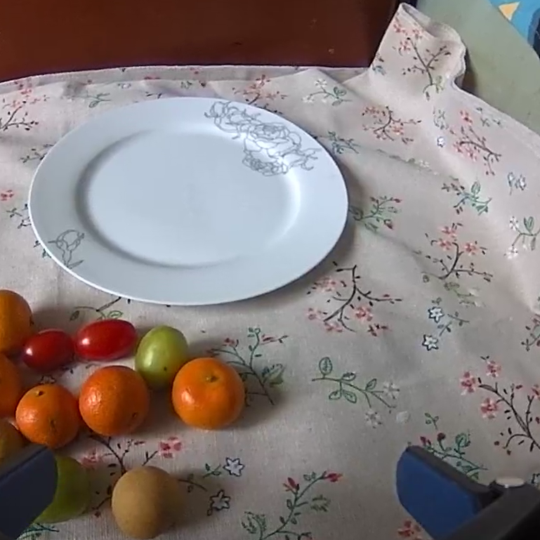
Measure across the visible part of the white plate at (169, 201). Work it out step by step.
Actual size ≈ 20.3 cm
Opposite edges: (28, 201), (347, 201)
Apparent size = 347 - 28 = 319 px
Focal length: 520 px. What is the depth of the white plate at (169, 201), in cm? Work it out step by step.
Depth = focal length * actual size / apparent size = 520 * 20.3 / 319 = 33.1 cm
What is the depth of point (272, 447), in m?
0.237
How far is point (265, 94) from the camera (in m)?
0.422
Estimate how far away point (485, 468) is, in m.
0.231
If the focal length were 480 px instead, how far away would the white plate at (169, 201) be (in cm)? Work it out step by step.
Depth = focal length * actual size / apparent size = 480 * 20.3 / 319 = 30.5 cm
